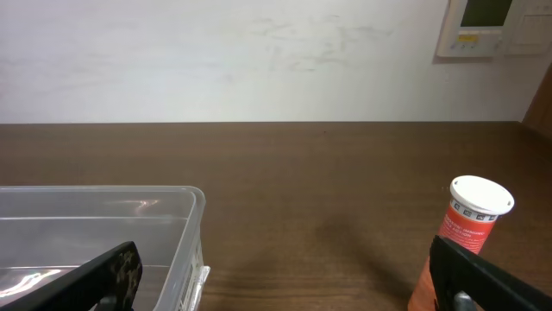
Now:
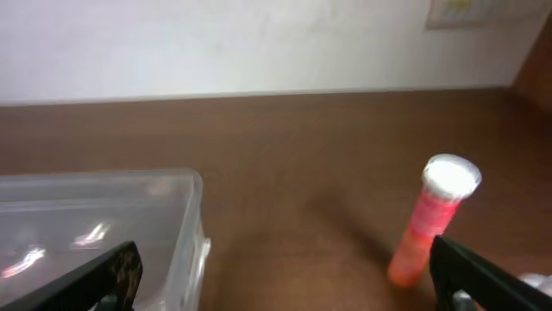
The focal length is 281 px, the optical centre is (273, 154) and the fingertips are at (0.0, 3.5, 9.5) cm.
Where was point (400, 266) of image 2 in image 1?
[421, 303]
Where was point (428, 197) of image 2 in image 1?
[458, 213]
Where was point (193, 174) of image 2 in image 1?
[195, 191]
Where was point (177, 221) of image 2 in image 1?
[174, 240]
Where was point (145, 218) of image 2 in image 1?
[142, 237]
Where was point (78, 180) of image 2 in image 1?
[78, 189]
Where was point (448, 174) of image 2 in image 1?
[480, 191]
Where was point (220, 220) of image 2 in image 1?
[221, 246]
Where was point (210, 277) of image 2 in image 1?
[207, 307]
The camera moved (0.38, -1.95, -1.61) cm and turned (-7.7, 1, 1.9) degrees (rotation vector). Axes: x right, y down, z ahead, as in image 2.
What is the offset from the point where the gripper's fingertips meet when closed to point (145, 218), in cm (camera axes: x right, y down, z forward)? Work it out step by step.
Same point in image 1: (142, 237)
Lens distortion: small
Corrected for the turn = (142, 237) rotated by (7.7, -1, -1.9) degrees = (142, 202)
Shift in y = 202 − 218 = -16 px
Pixels from centre = 202 − 154 = 48 px
Depth = (focal length × move down − pixels from centre × move ahead) ÷ shift = (281 × (-1.95) − 48 × (-1.61)) ÷ (-16) = (-547.95 − (-77.28)) ÷ (-16) = -470.67 ÷ (-16) = 29.4 cm
Right of the camera = (x − centre x) × depth ÷ focal length = (145 − 273) × 29.4 ÷ 281 = -13.4 cm
Down from the camera = (y − centre y) × depth ÷ focal length = (218 − 154) × 29.4 ÷ 281 = 6.7 cm
From the fingertips = (right, down, depth) − fingertips = (-13.4, 6.7, 29.4) − (0.0, 3.5, 9.5) = (-13.4, 3.2, 19.9) cm
Between the fingers? no
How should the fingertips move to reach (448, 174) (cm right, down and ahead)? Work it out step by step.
Same point in image 1: (480, 191)
Lens distortion: small
Corrected for the turn = (480, 191) rotated by (7.7, -1, -1.9) degrees = (472, 146)
Shift in y = 146 − 174 = -28 px
Pixels from centre = 146 − 154 = -8 px
Depth = (focal length × move down − pixels from centre × move ahead) ÷ shift = (281 × (-1.95) − (-8) × (-1.61)) ÷ (-28) = (-547.95 − 12.88) ÷ (-28) = -560.83 ÷ (-28) = 20.0 cm
Right of the camera ≈ 12.6 cm
Down from the camera ≈ 1.5 cm
From the fingertips = (right, down, depth) − fingertips = (12.6, 1.5, 20.0) − (0.0, 3.5, 9.5) = (12.6, -2.0, 10.5) cm
Between the fingers? no
